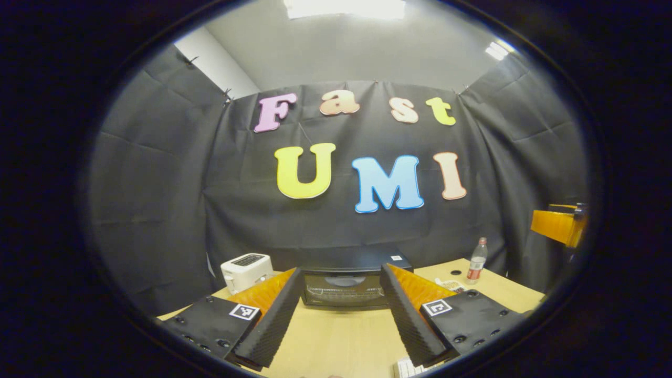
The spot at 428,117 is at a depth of 92.1cm.
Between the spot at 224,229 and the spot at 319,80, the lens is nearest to the spot at 224,229.
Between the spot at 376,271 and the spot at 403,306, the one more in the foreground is the spot at 403,306.
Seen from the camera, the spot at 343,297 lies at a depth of 44.5cm.
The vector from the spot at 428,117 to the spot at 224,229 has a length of 155.5cm.
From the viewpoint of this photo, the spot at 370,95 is 98.8cm away.
